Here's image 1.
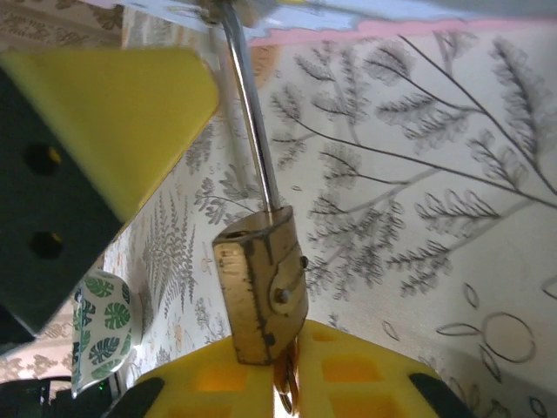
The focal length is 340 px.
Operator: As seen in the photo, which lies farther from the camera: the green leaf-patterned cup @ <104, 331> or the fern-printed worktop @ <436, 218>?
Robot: the green leaf-patterned cup
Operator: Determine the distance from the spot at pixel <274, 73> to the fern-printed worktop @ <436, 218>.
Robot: 3.7 in
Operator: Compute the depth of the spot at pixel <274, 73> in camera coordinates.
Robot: 5.6 in
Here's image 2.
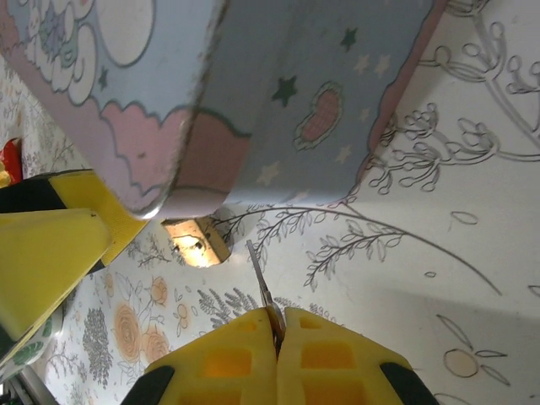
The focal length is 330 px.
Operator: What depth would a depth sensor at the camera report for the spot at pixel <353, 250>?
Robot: 4.6 in
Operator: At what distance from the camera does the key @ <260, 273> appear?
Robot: 5.6 in
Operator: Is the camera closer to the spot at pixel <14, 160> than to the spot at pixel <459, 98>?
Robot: no
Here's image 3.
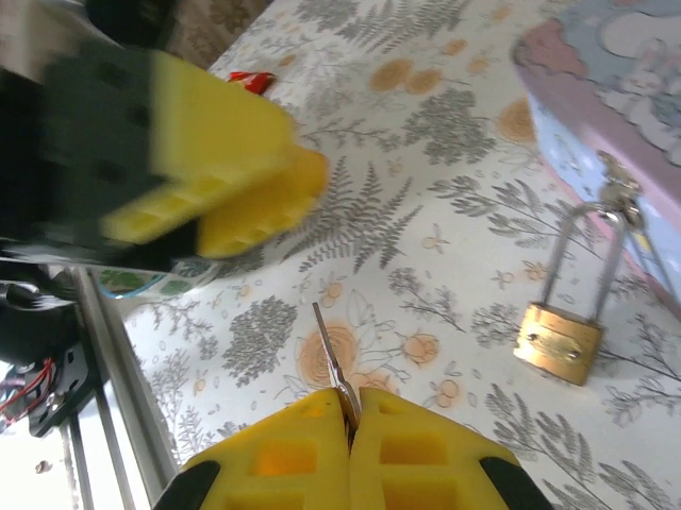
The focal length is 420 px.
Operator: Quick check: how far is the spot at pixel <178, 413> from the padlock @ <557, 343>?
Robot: 9.4 in
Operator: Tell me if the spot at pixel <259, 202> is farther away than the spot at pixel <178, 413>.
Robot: no
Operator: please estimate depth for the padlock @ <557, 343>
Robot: 6.7 in
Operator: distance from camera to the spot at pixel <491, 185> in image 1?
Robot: 2.7 in
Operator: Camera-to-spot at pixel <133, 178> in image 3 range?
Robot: 4.3 in
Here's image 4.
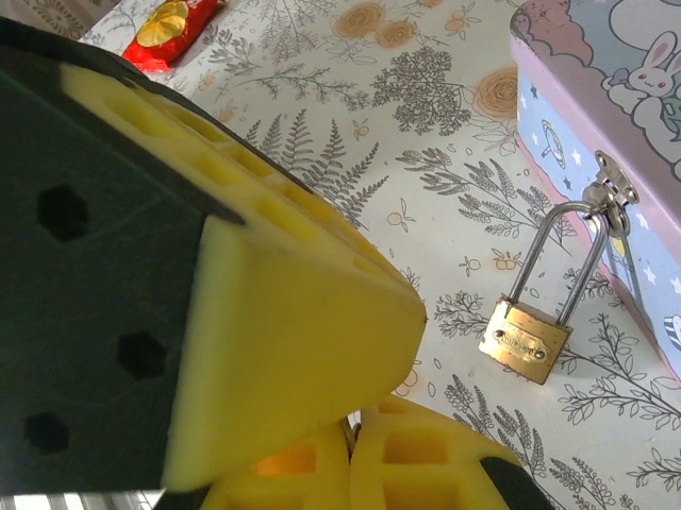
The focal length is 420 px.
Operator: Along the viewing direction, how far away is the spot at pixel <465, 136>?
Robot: 9.6 in
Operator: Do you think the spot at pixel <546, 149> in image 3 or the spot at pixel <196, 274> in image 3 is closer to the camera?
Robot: the spot at pixel <546, 149> in image 3
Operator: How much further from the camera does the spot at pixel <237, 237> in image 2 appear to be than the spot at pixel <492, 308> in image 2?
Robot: 2.6 in
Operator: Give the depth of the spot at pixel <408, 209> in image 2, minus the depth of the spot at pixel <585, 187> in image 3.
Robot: -3.5 in
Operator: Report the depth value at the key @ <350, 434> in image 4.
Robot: 2.8 in
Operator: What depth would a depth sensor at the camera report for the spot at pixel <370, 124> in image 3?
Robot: 13.4 in
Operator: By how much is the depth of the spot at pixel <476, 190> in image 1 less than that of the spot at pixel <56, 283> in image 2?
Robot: 1.4 in
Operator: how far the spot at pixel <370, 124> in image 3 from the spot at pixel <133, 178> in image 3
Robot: 10.2 in
